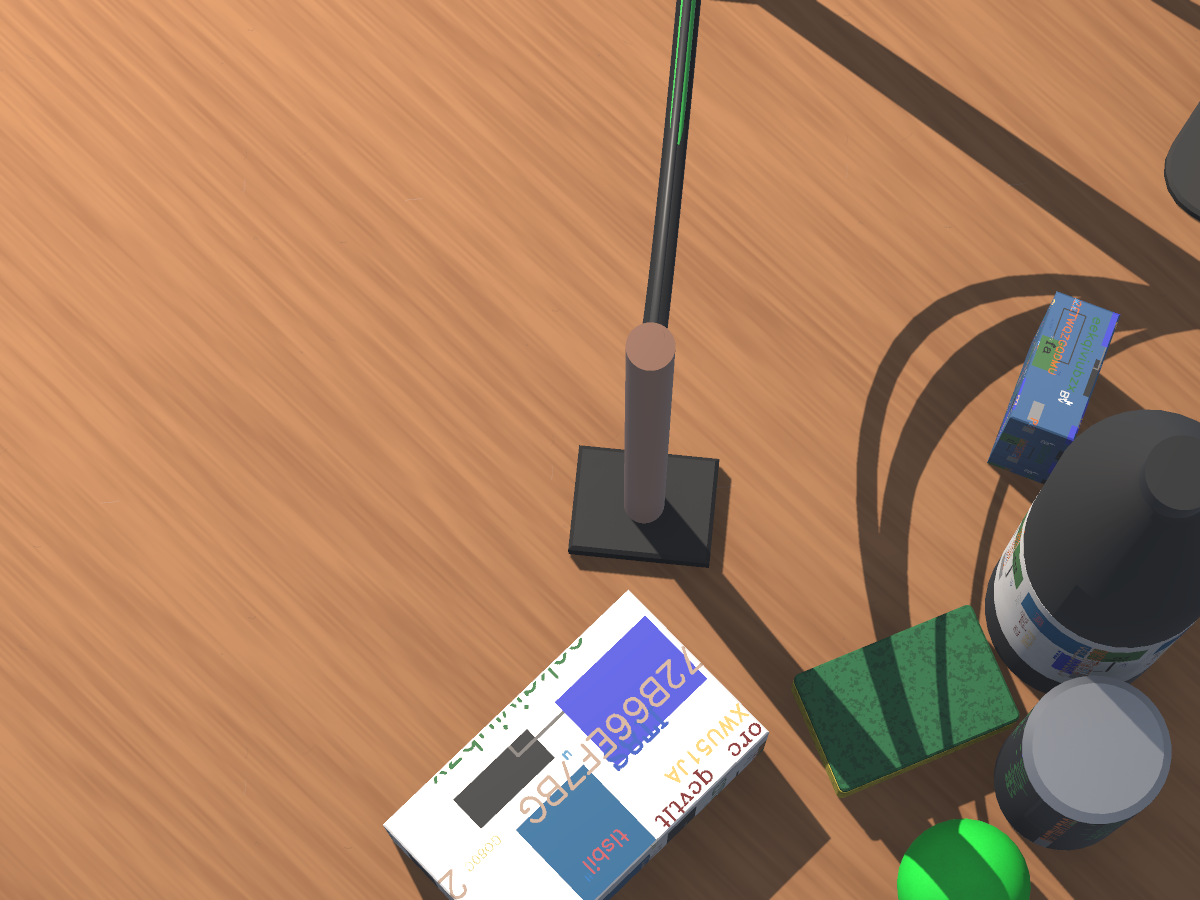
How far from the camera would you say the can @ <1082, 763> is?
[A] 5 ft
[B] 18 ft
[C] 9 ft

A

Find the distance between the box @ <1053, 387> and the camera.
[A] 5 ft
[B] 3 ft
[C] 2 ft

A

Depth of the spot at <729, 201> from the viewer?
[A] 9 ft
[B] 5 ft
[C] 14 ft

B

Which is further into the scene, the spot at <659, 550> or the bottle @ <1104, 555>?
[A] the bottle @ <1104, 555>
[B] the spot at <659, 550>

B

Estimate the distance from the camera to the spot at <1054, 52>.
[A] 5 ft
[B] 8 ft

A

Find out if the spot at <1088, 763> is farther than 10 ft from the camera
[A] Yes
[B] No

B

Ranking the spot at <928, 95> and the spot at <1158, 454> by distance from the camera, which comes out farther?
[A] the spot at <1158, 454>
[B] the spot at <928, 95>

B

